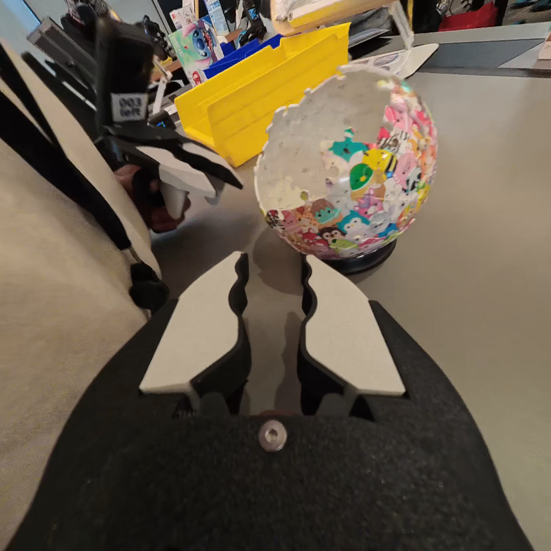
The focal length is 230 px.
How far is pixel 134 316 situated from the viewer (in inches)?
5.89

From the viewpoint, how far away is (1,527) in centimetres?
9.0

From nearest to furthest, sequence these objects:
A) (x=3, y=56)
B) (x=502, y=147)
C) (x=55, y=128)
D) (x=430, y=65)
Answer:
1. (x=3, y=56)
2. (x=55, y=128)
3. (x=502, y=147)
4. (x=430, y=65)

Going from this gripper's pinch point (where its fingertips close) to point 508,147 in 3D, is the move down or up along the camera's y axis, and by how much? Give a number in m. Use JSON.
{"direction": "up", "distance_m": 0.121}

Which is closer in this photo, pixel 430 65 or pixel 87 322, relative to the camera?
pixel 87 322

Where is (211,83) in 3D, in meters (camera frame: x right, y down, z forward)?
(-0.134, -0.405, 0.487)

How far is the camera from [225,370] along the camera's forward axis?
0.221 ft

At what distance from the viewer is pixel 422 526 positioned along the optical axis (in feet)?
0.126

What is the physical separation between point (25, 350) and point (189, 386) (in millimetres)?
77

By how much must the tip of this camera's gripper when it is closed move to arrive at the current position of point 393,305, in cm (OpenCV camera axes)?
(9.0, 3.3, 3.3)

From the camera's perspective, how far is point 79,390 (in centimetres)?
9.6

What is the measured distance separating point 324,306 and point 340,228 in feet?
0.226

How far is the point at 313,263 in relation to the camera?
0.379 feet

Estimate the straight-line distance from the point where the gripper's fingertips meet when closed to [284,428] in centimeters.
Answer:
10.2

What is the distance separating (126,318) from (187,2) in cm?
262.0

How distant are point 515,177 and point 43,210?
13.83 inches

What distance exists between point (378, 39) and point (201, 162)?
72.6 cm

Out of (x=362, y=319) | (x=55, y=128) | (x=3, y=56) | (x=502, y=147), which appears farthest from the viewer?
(x=502, y=147)

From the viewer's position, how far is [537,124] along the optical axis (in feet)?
0.795

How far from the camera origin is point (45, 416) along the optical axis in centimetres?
9.0

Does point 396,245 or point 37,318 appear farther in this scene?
point 396,245

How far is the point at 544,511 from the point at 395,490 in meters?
0.126

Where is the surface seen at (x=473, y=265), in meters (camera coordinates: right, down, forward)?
(0.149, -0.008, 0.175)

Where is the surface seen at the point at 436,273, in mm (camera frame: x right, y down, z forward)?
(125, -1, 180)

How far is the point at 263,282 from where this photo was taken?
0.231 metres

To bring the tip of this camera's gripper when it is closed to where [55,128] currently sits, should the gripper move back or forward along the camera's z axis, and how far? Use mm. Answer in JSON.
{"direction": "forward", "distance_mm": 49}
